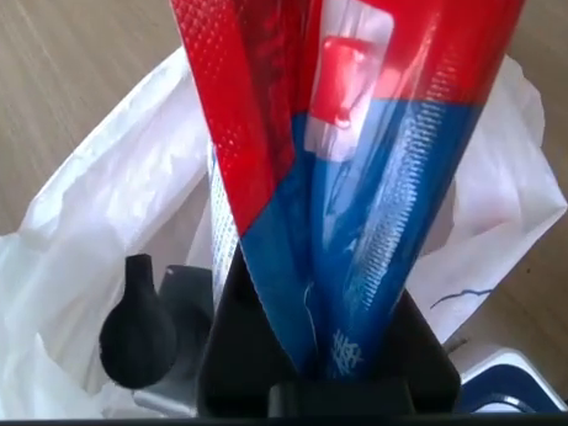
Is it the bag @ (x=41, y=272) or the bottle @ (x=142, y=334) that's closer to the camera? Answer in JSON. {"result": "bottle"}
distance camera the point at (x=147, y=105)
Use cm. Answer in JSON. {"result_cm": 20.3}
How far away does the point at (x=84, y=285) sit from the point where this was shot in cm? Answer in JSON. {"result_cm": 24.2}
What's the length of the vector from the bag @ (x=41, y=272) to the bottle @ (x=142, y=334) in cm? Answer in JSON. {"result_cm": 14.7}
